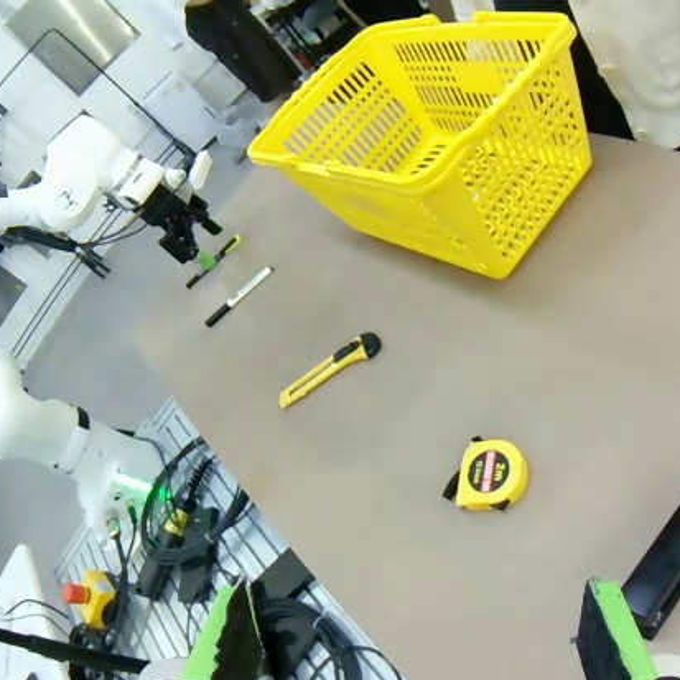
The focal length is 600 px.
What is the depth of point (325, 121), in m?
0.726
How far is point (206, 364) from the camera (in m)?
0.848
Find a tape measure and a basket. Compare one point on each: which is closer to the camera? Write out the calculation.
Tape measure: at (488, 481), depth: about 49.7 cm
Basket: at (404, 97), depth: about 74.8 cm
Depths: 49.7 < 74.8
Answer: tape measure
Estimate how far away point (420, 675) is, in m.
0.470
